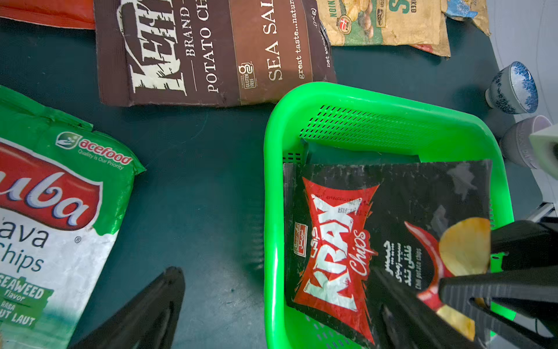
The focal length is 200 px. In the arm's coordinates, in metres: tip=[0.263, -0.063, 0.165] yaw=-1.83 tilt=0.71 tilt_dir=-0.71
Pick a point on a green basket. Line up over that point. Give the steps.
Green basket: pixel (272, 181)
Where the gripper would land: (231, 234)
Error right in the picture ≈ 0.019 m
Error up in the picture ≈ 0.053 m
Picture right, in the arm's axes = (cos(yaw), sin(yaw)) = (cos(-1.83), sin(-1.83)) = (-0.256, -0.967)
Picture up, in the arm's axes = (-sin(yaw), cos(yaw)) = (0.967, -0.256)
Move = error right × picture right + error up × picture up = 0.019 × (-0.256, -0.967) + 0.053 × (0.967, -0.256) = (0.046, -0.032) m
Goal = tip + move = (0.263, -0.063) + (0.046, -0.032) = (0.309, -0.095) m
Length of the move = √(0.046² + (-0.032)²) = 0.056 m
Lined up before the move (within 0.02 m)? 0.056 ≥ 0.02, so no
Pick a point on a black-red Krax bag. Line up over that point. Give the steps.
Black-red Krax bag: pixel (348, 242)
Where the gripper would land: (231, 234)
Error right in the picture ≈ 0.103 m
Error up in the picture ≈ -0.002 m
Picture right, in the arm's axes = (cos(yaw), sin(yaw)) = (cos(-1.83), sin(-1.83)) = (-0.256, -0.967)
Picture up, in the arm's axes = (-sin(yaw), cos(yaw)) = (0.967, -0.256)
Move = error right × picture right + error up × picture up = 0.103 × (-0.256, -0.967) + (-0.002) × (0.967, -0.256) = (-0.028, -0.099) m
Goal = tip + move = (0.263, -0.063) + (-0.028, -0.099) = (0.235, -0.162) m
Length of the move = √((-0.028)² + (-0.099)²) = 0.103 m
Lined up before the move (within 0.02 m)? 0.103 ≥ 0.02, so no
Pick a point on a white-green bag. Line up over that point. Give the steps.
White-green bag: pixel (54, 226)
Where the gripper would land: (231, 234)
Error right in the picture ≈ -0.158 m
Error up in the picture ≈ 0.017 m
Picture right, in the arm's axes = (cos(yaw), sin(yaw)) = (cos(-1.83), sin(-1.83)) = (-0.256, -0.967)
Picture up, in the arm's axes = (-sin(yaw), cos(yaw)) = (0.967, -0.256)
Move = error right × picture right + error up × picture up = -0.158 × (-0.256, -0.967) + 0.017 × (0.967, -0.256) = (0.057, 0.148) m
Goal = tip + move = (0.263, -0.063) + (0.057, 0.148) = (0.320, 0.085) m
Length of the move = √(0.057² + 0.148²) = 0.159 m
Lined up before the move (within 0.02 m)? 0.159 ≥ 0.02, so no
